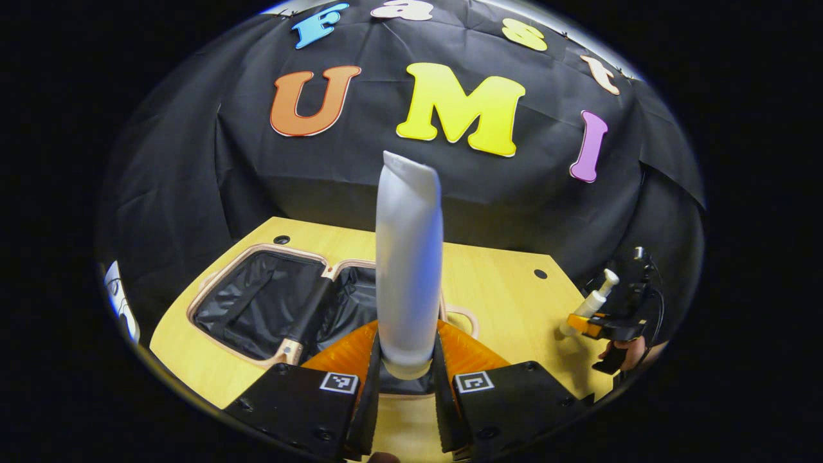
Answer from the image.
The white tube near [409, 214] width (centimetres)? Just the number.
2.8

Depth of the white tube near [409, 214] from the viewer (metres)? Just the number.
0.077

